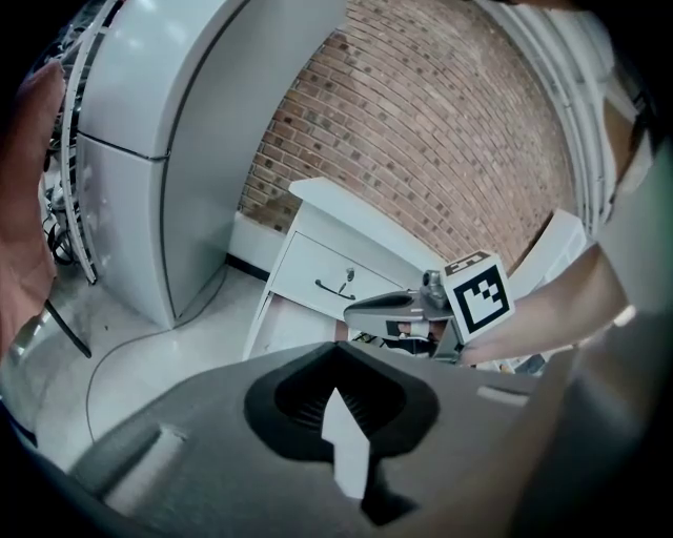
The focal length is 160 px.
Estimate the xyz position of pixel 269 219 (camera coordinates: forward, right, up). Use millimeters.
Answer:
(836, -373, 272)

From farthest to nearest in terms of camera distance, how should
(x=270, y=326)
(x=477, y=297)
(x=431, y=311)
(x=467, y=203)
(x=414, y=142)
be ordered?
(x=467, y=203)
(x=414, y=142)
(x=270, y=326)
(x=431, y=311)
(x=477, y=297)

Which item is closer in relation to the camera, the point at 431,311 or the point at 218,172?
the point at 431,311

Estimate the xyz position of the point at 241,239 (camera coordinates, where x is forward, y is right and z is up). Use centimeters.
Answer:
(84.6, -55.6, 16.6)

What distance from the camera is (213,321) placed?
637 millimetres

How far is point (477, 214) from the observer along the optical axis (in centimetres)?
82.2

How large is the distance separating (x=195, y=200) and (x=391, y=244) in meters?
0.577

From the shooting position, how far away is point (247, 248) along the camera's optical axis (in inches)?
34.53

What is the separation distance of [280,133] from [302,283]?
730 mm

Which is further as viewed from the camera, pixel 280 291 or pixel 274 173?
pixel 274 173

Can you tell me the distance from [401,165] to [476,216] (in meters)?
0.653

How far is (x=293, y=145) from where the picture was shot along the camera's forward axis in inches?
25.05

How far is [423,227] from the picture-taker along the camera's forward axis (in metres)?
0.878

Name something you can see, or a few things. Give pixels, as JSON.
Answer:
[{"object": "white cabinet", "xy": [347, 210]}, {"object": "brick wall", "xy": [443, 125]}]

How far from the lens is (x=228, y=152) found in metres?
0.414

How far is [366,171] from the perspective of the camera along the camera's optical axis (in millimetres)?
714

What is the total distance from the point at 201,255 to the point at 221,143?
0.466 meters

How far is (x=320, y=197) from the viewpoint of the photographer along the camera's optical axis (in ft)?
0.815
